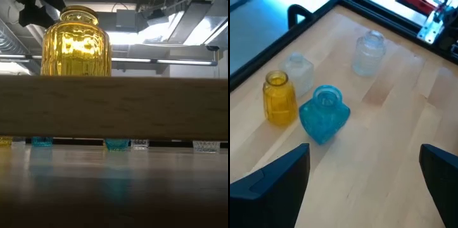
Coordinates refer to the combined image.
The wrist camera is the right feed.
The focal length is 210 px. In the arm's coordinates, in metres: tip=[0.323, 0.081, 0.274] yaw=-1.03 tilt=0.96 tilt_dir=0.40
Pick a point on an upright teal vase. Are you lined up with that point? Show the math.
Upright teal vase: pixel (325, 114)
Spot straight below the gripper: (318, 221)
Error right in the picture ≈ -0.010 m, after correcting for the viewing angle (in raw pixels, the point is right of the landing spot)
Error up in the picture ≈ 0.143 m
Picture right, in the arm's axes = (cos(yaw), sin(yaw)) = (cos(-1.03), sin(-1.03)) = (0.515, -0.857)
Picture up, in the arm's axes = (-sin(yaw), cos(yaw)) = (0.857, 0.515)
Move = error right × picture right + error up × picture up = -0.010 × (0.515, -0.857) + 0.143 × (0.857, 0.515) = (0.117, 0.082) m
New position = tip + move = (0.323, 0.081) + (0.117, 0.082) = (0.440, 0.163) m
Distance to move = √(0.117² + 0.082²) = 0.143 m
Lined up (within 0.02 m)? 0.143 ≥ 0.02, so no
